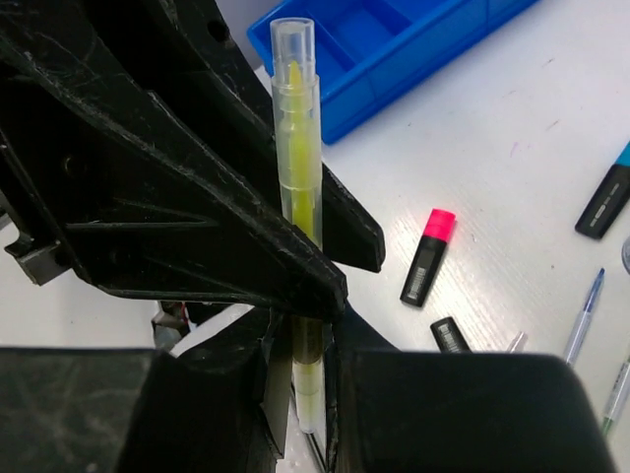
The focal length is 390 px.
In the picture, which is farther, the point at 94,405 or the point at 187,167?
the point at 187,167

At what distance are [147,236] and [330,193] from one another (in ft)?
0.179

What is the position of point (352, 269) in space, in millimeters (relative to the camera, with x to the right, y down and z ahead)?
(33, 40, 436)

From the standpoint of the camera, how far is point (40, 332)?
578 mm

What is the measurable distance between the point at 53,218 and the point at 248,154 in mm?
56

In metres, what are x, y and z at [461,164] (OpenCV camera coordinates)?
(0.156, -0.079, 0.436)

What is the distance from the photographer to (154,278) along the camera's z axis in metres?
0.116

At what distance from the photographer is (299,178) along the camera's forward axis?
0.097 metres

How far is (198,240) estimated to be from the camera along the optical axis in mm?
101

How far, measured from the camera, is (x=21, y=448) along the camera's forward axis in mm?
29

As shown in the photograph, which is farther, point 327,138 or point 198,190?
point 327,138

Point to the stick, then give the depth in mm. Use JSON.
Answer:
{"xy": [295, 148], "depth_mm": 93}

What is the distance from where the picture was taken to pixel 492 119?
0.443m

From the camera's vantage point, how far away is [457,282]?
15.33 inches

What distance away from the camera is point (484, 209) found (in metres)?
0.407

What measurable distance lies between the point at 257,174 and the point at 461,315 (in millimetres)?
315

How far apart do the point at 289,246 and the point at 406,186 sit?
14.96 inches

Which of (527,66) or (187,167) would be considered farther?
(527,66)
